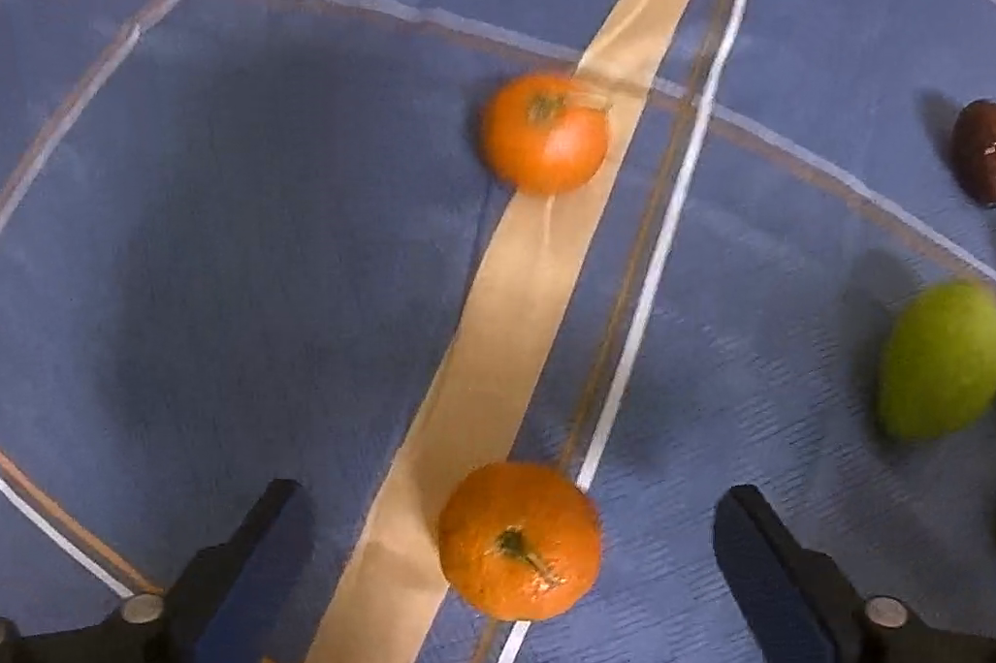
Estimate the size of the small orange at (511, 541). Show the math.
Real size ≈ 3.4 cm
Opposite edges: (437, 541), (600, 541)
Size in the image = 600 - 437 = 163 px
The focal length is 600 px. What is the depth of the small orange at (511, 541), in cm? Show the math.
Distance from the camera = focal length · real size / size in the image = 600 · 3.4 / 163 = 12.5 cm
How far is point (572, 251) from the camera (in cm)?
16.5
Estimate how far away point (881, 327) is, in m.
0.158
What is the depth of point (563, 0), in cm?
20.4
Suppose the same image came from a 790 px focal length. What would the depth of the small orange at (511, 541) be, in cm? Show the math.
Distance from the camera = focal length · real size / size in the image = 790 · 3.4 / 163 = 16.5 cm
